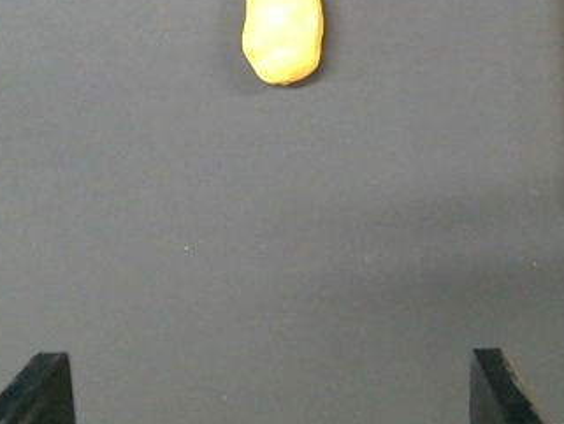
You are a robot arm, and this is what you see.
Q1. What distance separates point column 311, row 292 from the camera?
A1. Roughly 61.7 cm.

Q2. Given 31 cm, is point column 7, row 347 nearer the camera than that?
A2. no

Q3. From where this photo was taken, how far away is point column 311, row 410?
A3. About 64.5 cm from the camera.

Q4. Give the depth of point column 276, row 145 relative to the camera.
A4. I'd say 58.6 cm.

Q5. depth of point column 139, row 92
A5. Around 58.0 cm.

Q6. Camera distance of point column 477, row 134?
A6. I'd say 57.6 cm.

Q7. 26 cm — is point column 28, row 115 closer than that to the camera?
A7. no

